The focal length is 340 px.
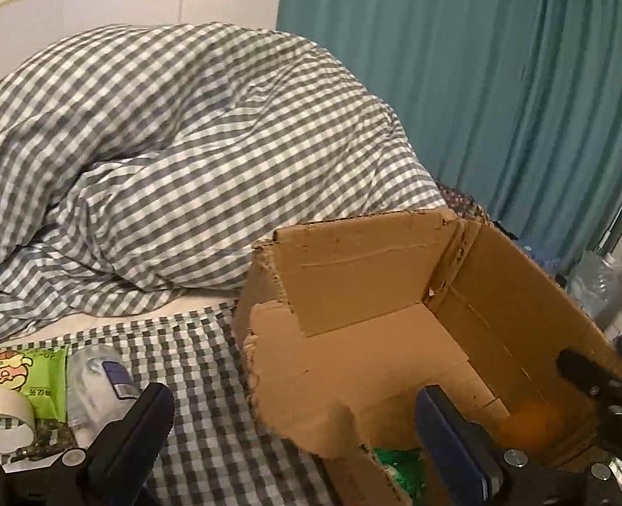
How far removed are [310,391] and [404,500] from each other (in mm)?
73

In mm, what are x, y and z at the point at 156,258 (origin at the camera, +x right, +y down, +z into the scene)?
(-165, 3, 342)

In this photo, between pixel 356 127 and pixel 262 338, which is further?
pixel 356 127

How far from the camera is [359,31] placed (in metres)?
1.199

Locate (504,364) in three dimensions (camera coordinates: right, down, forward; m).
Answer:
(0.218, 0.117, 0.322)

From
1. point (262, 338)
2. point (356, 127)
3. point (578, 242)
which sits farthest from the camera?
point (578, 242)

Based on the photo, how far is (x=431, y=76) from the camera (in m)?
1.480

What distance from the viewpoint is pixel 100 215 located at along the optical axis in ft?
1.009

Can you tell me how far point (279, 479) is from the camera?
0.240 meters

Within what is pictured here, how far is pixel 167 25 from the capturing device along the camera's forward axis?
315 millimetres

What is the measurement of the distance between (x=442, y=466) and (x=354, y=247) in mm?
249

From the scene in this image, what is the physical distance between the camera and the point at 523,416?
276 mm

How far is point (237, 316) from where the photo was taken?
1.002ft

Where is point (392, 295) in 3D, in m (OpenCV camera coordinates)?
(0.098, 0.049, 0.397)

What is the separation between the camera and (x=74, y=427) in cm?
23.7

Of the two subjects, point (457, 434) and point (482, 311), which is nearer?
point (457, 434)

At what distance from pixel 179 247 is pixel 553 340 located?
398 mm

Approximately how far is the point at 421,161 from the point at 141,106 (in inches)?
69.24

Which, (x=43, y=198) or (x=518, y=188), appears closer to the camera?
(x=43, y=198)

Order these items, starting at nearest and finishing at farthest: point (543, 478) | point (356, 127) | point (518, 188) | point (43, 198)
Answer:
1. point (543, 478)
2. point (43, 198)
3. point (356, 127)
4. point (518, 188)

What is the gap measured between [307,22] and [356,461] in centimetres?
138.8

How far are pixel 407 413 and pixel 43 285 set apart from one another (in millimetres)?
452

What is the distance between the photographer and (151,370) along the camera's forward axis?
0.321 m
